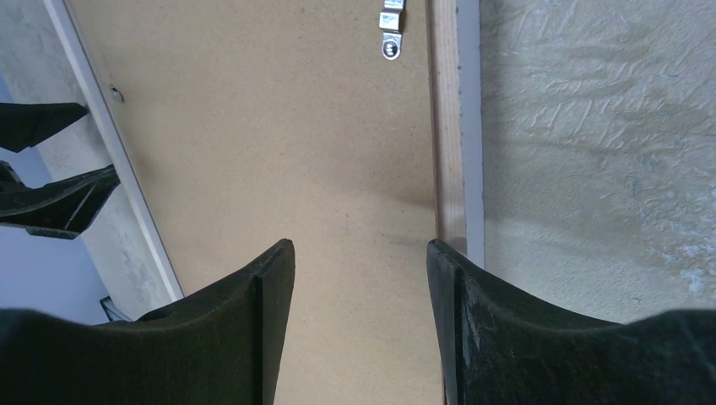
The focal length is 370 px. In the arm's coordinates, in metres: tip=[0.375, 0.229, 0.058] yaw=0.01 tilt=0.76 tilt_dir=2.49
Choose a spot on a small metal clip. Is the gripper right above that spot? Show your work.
Small metal clip: pixel (391, 20)
Where the gripper would land: (411, 210)
Error right in the picture: about -0.011 m
Error up in the picture: about 0.082 m
Picture right, in the arm's axes = (cos(yaw), sin(yaw)) = (cos(0.01), sin(0.01)) = (1.000, 0.010)
Picture up, in the arm's axes = (-sin(yaw), cos(yaw)) = (-0.010, 1.000)
Move = error right * picture right + error up * picture up = -0.011 * (1.000, 0.010) + 0.082 * (-0.010, 1.000) = (-0.012, 0.082) m
Target = tip + move = (0.375, 0.229) + (-0.012, 0.082) = (0.363, 0.311) m
Distance to move = sqrt((-0.012)^2 + 0.082^2) = 0.083 m
Lined up (within 0.02 m)? 0.083 >= 0.02, so no
